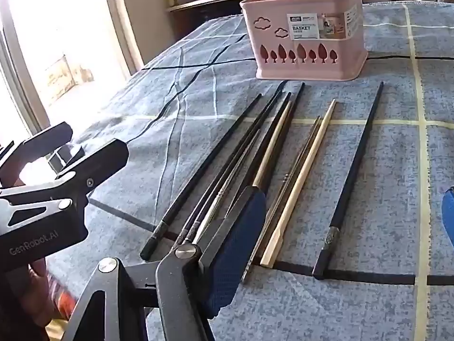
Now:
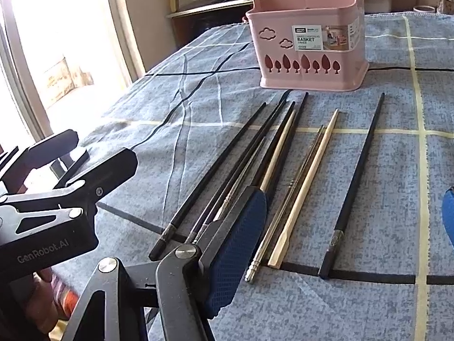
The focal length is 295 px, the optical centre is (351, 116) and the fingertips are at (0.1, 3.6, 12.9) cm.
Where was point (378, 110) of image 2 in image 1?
[377, 100]
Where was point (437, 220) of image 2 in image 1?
[439, 216]
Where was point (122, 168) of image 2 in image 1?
[112, 160]
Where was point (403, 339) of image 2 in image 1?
out of view
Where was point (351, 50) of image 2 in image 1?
[349, 38]
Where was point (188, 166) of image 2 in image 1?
[181, 160]
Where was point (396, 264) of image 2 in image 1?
[395, 263]
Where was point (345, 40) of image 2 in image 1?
[341, 28]
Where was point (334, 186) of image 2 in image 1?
[331, 180]
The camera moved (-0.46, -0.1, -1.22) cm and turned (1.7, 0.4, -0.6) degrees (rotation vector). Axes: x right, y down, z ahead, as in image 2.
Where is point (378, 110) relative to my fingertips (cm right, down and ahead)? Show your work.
In image 1: (377, 100)
Lens distortion: small
Corrected for the turn = (377, 100) rotated by (-1.7, -0.4, 0.6) degrees = (375, 109)
Disparity in x = 375 − 378 = -3 px, too small to triangulate
Depth ≈ 32.7 cm
Right of the camera = (x − centre x) × depth / focal length = (378 − 351) × 32.7 / 295 = 3.0 cm
Down from the camera = (y − centre y) × depth / focal length = (110 − 116) × 32.7 / 295 = -0.7 cm
Offset = (right, down, depth) − fingertips = (3.0, -0.7, 32.7) − (0.1, 3.6, 12.9) = (2.9, -4.3, 19.8) cm
Between the fingers? no
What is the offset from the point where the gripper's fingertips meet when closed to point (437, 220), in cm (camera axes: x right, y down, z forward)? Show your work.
In image 1: (439, 216)
Lens distortion: too large to triangulate
Depth ≈ 20.0 cm
Right of the camera ≈ 6.3 cm
Down from the camera ≈ 7.7 cm
Offset = (right, down, depth) − fingertips = (6.3, 7.7, 20.0) − (0.1, 3.6, 12.9) = (6.2, 4.1, 7.1) cm
Between the fingers? no
